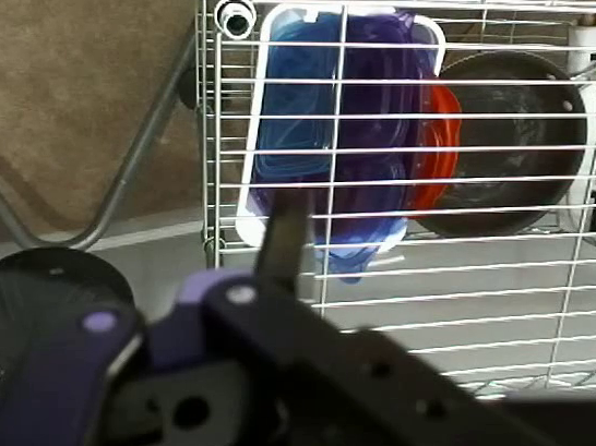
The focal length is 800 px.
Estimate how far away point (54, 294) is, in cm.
61.5
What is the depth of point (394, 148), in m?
0.82
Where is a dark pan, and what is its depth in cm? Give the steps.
Location: (509, 98)
Endpoints: (491, 234), (522, 52)
Apparent size = √((522 − 491)² + (234 − 52)²) = 185 px
True size ≈ 21.7 cm
Distance from the camera = focal length × true size / apparent size = 800 × 21.7 / 185 = 93.8 cm
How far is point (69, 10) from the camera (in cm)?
151.2
